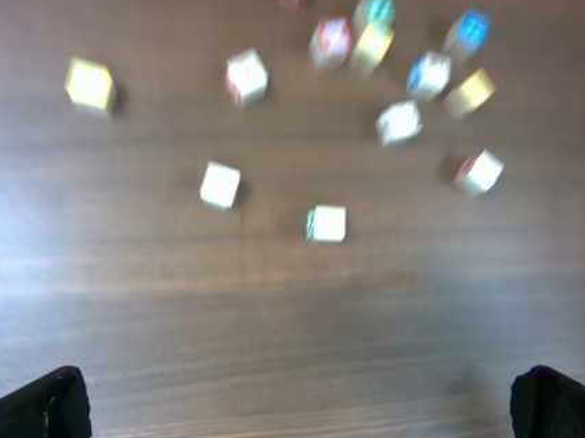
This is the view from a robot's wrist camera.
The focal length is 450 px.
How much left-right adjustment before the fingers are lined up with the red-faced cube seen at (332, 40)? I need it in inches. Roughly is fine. right by 1 inch
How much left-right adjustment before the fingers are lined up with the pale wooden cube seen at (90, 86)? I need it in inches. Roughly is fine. left by 8 inches
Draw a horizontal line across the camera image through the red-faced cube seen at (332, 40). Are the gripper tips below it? yes
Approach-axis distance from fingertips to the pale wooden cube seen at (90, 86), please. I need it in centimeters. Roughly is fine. 34 centimeters
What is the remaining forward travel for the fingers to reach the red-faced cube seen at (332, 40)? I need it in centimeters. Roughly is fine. 42 centimeters
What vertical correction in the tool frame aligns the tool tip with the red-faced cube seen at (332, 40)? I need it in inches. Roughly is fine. up by 2 inches
